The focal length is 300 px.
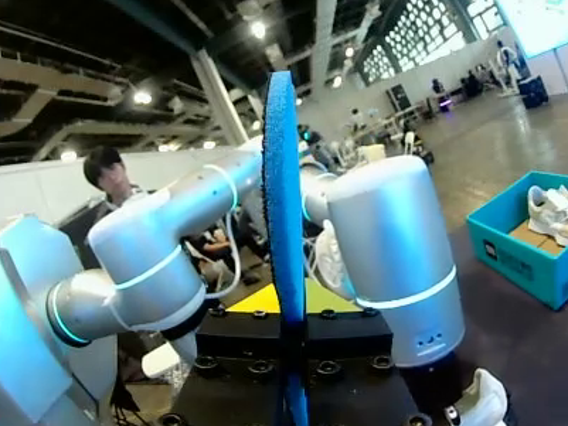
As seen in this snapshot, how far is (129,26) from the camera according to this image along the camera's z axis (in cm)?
406.1

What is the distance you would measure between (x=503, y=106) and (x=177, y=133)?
7.985 meters

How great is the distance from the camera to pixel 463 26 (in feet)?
17.020

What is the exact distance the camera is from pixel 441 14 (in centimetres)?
544.6

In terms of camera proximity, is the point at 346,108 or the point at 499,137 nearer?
the point at 499,137

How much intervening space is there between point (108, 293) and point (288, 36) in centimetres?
771.3

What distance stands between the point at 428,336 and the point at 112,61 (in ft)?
21.727

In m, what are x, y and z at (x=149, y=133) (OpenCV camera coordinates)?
(-3.567, -1.983, 7.094)

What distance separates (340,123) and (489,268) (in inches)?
265.40

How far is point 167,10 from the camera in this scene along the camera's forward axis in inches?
168.47

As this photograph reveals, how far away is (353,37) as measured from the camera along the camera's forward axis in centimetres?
670.0

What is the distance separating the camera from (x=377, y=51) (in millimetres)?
6851

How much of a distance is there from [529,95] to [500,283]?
220.33 inches

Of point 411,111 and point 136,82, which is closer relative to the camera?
point 136,82

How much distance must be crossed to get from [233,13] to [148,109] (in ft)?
10.403

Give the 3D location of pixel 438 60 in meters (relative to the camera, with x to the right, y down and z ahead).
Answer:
(3.904, -3.740, 6.052)

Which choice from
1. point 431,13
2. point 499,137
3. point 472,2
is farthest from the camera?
point 431,13

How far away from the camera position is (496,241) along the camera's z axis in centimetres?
58.9

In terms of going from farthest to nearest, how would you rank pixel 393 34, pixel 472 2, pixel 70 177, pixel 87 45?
pixel 393 34 → pixel 472 2 → pixel 87 45 → pixel 70 177

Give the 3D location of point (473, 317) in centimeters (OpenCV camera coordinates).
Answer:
(43.2, 26.1, 56.4)

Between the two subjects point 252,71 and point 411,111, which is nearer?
point 411,111

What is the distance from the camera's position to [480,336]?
0.501m

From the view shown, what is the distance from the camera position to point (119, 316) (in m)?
0.379
